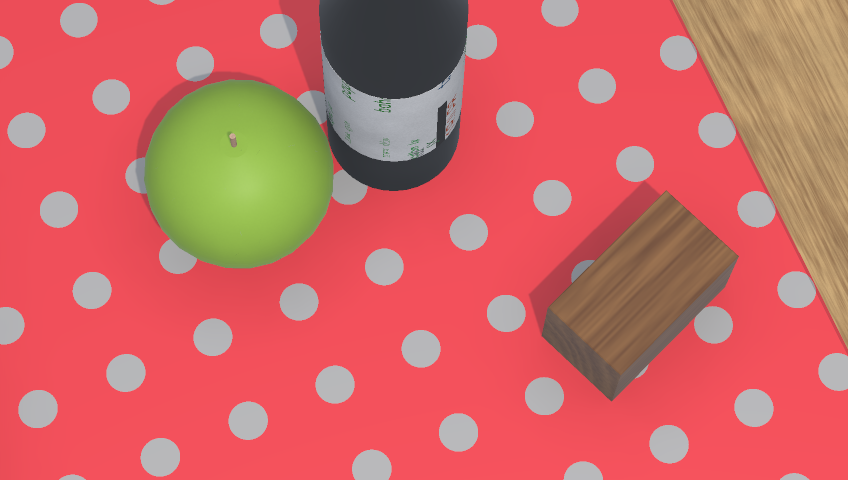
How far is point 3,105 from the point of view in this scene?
1.11 m

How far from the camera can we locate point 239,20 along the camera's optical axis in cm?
112.8

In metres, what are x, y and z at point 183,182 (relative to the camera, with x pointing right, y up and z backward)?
(-0.101, 0.024, -1.031)

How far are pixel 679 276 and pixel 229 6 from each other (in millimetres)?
249

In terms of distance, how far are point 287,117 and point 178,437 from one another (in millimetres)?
149

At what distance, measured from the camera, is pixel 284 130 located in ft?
3.40

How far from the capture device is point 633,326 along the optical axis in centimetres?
103.7

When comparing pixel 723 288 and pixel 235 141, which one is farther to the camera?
pixel 723 288

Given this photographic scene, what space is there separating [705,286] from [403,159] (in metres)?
0.14

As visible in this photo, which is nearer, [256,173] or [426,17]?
[426,17]

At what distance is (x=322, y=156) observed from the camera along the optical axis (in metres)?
1.05

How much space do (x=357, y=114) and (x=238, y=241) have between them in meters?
0.07

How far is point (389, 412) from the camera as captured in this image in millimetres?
1072

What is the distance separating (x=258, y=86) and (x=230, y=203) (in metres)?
0.06

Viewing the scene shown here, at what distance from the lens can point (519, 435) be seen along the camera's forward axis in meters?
1.07

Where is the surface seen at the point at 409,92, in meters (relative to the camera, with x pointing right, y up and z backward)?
(-0.006, 0.059, -0.989)

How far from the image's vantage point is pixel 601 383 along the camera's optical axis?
1.06 metres

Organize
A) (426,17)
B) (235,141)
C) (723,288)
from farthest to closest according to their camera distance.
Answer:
(723,288) > (235,141) > (426,17)

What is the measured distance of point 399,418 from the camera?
1.07 meters

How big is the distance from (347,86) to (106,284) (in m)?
0.16

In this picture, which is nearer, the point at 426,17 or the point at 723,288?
the point at 426,17

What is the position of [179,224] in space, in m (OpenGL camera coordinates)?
(-0.104, 0.007, -1.040)

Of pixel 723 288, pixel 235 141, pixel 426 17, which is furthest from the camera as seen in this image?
pixel 723 288
